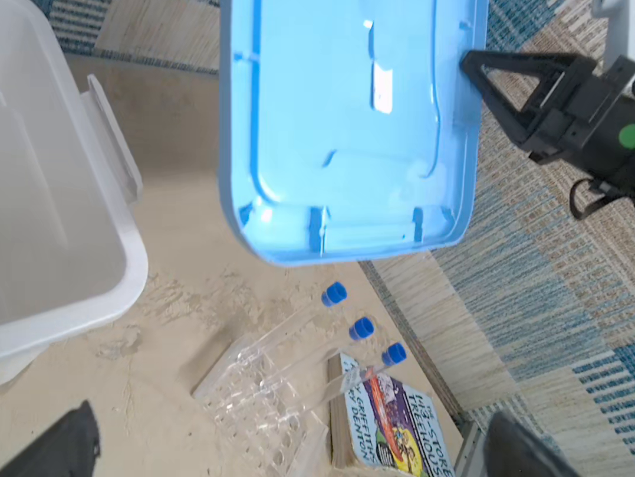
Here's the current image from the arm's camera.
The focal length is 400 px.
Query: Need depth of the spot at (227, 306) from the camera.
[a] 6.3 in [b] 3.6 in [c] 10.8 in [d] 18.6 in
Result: d
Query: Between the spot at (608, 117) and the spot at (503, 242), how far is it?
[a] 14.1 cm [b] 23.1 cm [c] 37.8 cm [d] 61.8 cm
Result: c
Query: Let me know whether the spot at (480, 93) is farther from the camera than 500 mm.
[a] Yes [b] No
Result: b
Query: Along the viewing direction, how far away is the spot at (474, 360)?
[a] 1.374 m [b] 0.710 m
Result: b
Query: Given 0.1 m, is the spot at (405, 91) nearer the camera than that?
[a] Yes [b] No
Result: b
